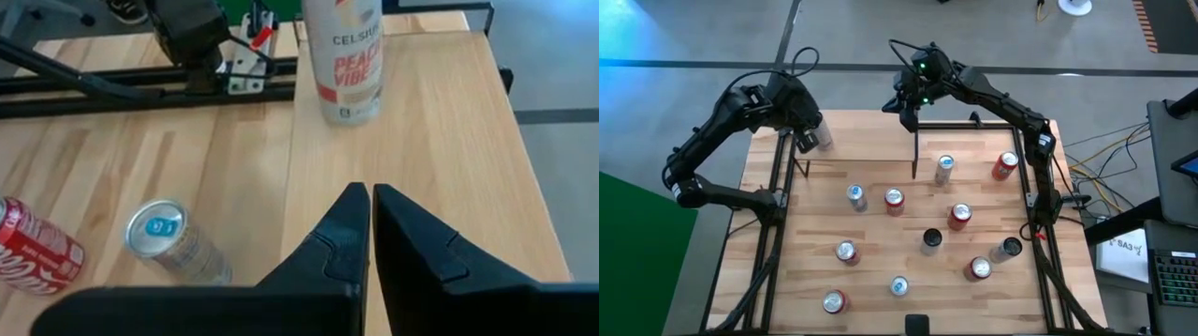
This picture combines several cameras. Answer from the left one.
Operator: Give me the side offset to the tall white can at <340, 26>, measured from the fingertips.
Robot: 10 mm to the left
Operator: What depth does the camera see the tall white can at <340, 26> at?
Robot: approx. 294 mm
Operator: Along the hand's up/down axis, how far is the tall white can at <340, 26> from the gripper's pointing line?
Robot: 26 mm up
